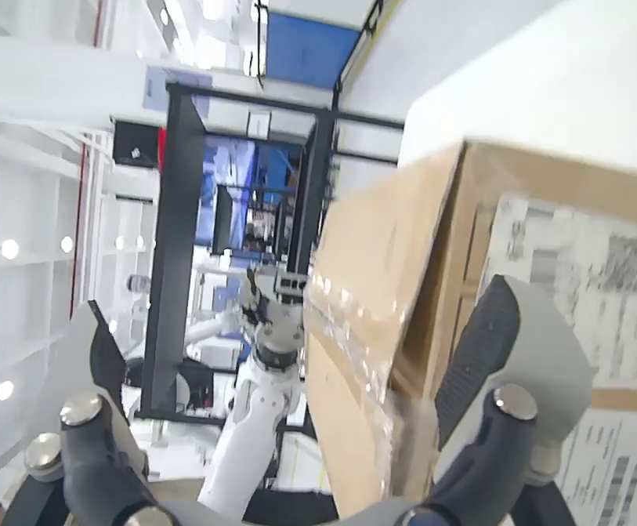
The camera sees point [34, 481] at a depth of 73 millimetres.
Of point [255, 364] and point [562, 138], the more distant from the viewpoint is point [255, 364].
The camera depth at point [549, 426] is 75 millimetres.
The camera depth at point [216, 523] is 61 millimetres.
In this image, the depth of point [106, 386] is roughly 92 millimetres.
Measured in 3D, the distance from point [34, 481] to point [216, 523] is 43 millimetres.
